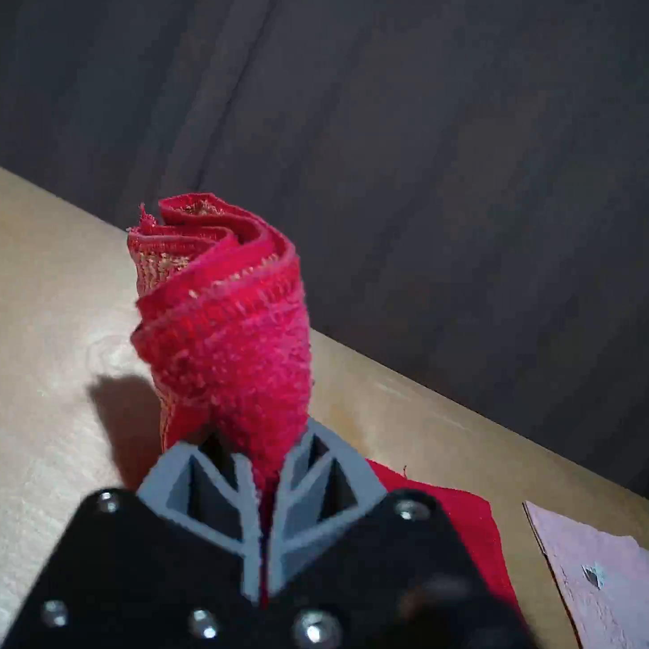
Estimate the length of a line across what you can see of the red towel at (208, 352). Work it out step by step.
Real span ~ 4.2 cm
Edges: (138, 355), (310, 348)
Span in pixels = sqrt((310 - 138)**2 + (355 - 348)**2) = 172 px
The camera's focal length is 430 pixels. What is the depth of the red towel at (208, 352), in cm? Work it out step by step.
Depth = focal length * real span / span in pixels = 430 * 4.2 / 172 = 10.5 cm
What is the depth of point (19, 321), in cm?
27.7
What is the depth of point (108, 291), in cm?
35.1
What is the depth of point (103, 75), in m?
0.906
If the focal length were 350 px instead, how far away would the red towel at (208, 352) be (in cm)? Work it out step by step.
Depth = focal length * real span / span in pixels = 350 * 4.2 / 172 = 8.5 cm
